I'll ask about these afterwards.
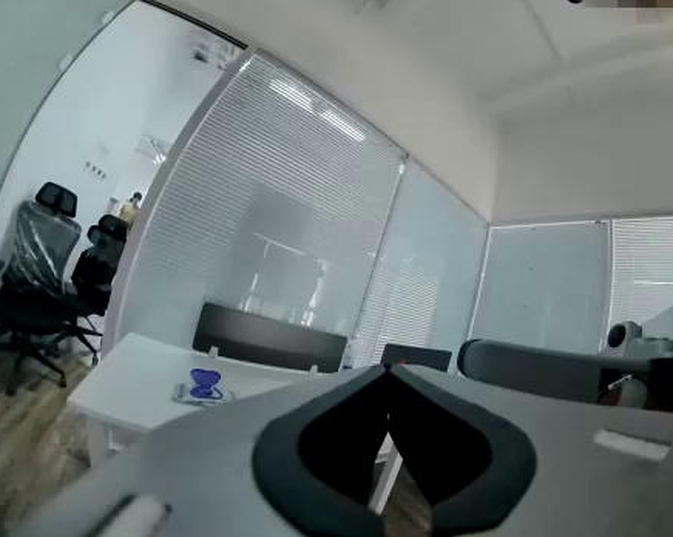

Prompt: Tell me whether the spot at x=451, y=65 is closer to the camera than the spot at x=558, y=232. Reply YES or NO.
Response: NO.

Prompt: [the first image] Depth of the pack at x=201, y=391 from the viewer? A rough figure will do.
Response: ~0.7m.

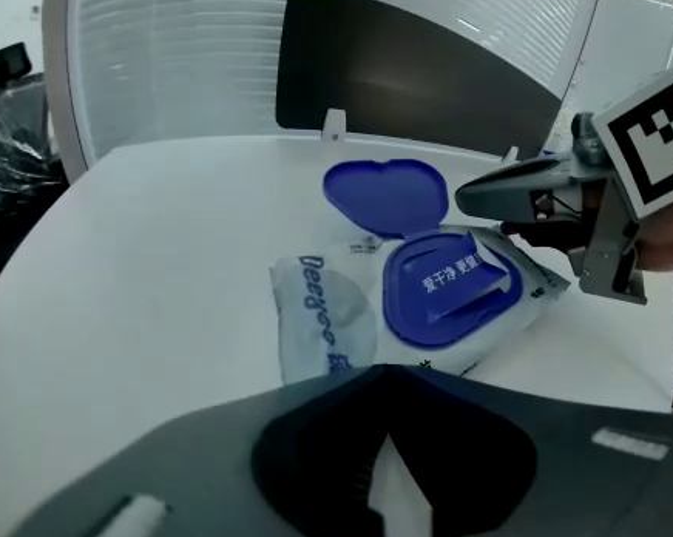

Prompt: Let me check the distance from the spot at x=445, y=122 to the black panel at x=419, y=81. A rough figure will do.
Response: ~0.1m.

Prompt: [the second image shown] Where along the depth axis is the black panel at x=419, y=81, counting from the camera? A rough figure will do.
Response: ~0.3m.

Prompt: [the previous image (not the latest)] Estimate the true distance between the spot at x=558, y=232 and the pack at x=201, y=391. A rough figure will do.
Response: ~2.4m.

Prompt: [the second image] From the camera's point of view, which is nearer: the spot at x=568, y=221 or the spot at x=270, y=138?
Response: The spot at x=568, y=221.

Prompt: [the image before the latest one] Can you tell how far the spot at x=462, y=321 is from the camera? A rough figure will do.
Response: ~1.7m.

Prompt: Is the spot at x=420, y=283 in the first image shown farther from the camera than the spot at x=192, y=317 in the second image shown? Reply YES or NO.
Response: YES.

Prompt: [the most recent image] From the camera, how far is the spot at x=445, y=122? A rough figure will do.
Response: ~0.4m.

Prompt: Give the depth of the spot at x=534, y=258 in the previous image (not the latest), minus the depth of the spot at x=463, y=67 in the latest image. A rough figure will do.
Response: 1.1m.

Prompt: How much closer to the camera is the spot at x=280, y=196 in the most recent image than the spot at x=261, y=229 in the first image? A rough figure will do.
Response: 0.9m.

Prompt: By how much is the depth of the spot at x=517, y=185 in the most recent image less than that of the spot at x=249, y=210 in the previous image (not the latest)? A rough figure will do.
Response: 1.0m.

